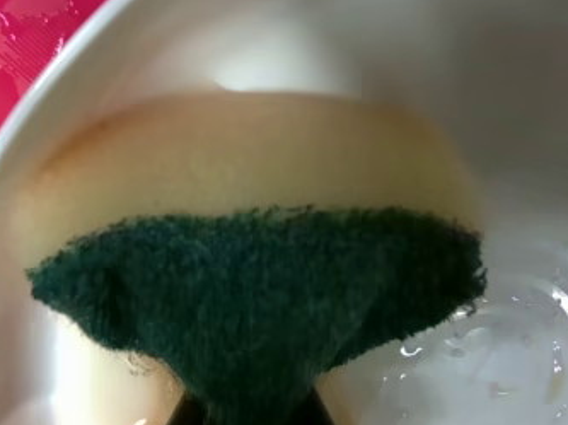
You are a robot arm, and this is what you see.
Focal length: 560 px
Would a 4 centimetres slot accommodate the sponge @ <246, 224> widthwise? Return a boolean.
false
